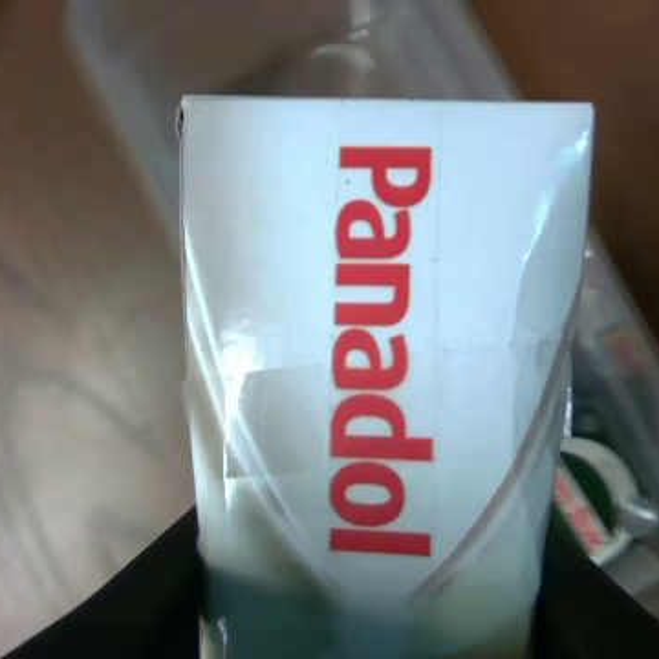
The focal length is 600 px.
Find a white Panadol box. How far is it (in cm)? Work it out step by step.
Position in the image: (383, 213)
Edges: (188, 375), (565, 381)
Size in pixels = sqrt((565 - 188)^2 + (381 - 375)^2) = 377 px
True size ≈ 4.5 cm
Depth = focal length * true size / size in pixels = 600 * 4.5 / 377 = 7.2 cm
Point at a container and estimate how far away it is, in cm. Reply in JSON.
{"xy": [163, 48], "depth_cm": 31.9}
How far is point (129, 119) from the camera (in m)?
0.317
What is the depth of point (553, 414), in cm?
7.0
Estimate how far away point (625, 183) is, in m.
0.315
